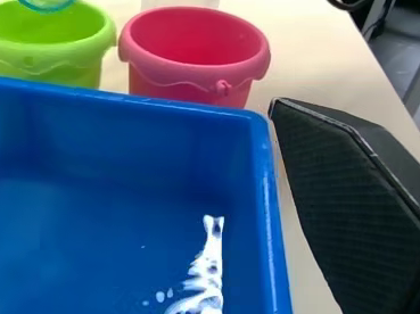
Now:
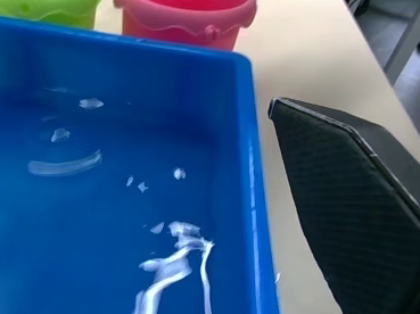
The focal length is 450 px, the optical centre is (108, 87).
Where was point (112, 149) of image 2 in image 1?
[119, 219]
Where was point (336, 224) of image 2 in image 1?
on the gripper
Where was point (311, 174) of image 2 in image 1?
on the gripper
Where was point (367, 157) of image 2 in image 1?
on the gripper
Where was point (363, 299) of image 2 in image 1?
on the gripper
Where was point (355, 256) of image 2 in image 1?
on the gripper
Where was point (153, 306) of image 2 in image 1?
out of view
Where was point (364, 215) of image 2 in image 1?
on the gripper
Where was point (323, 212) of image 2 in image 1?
on the gripper
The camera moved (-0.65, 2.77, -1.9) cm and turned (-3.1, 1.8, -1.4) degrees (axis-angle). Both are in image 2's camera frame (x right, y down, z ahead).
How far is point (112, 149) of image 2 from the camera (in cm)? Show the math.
In image 1: (119, 219)
Lens distortion: small
Corrected for the turn = (119, 219) rotated by (3.1, -1.8, 1.4) degrees = (102, 193)
Parallax in y = 193 - 149 = 44 px
Pixels from centre = 193 - 87 = 106 px
Depth = (focal length × move down - pixels from centre × move ahead) / parallax = (450 × 2.77 - 106 × (-1.9)) / 44 = (1246.5 - (-201.4)) / 44 = 1447.9 / 44 = 32.9 cm
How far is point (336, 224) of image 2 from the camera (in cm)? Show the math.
In image 1: it moves with the camera, so can't triangulate
Depth by eye ≈ 7.6 cm
